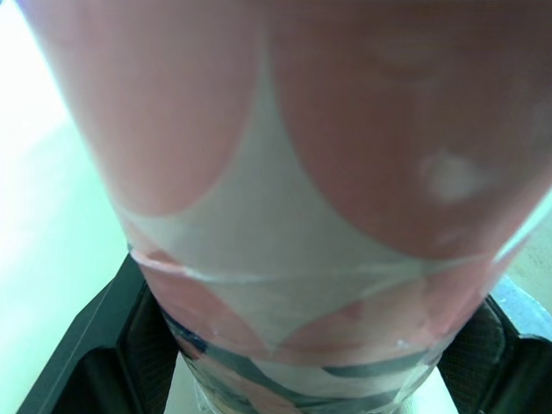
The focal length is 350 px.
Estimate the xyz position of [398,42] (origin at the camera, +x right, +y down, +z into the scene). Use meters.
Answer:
(0.015, -0.020, 0.041)

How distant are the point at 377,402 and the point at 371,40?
2.56 inches

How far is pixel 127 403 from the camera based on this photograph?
64 mm

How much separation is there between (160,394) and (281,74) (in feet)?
0.212

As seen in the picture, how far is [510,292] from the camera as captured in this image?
2.59 inches

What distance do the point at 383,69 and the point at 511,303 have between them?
5.1cm

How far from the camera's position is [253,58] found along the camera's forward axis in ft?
0.141

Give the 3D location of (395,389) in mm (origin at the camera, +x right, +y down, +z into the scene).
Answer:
(24, 36, 68)

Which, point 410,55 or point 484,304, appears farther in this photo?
point 484,304

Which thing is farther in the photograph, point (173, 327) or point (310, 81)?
point (173, 327)

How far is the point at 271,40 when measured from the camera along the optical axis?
4.2 centimetres

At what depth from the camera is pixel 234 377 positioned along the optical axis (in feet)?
0.209

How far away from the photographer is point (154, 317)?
0.217 ft

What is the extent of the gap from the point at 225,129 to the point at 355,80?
0.019 meters

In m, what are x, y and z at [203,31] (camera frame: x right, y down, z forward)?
(-0.009, -0.022, 0.042)

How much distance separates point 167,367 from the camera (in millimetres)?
71

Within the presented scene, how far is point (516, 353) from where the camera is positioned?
61 millimetres

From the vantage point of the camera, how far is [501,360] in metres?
0.062
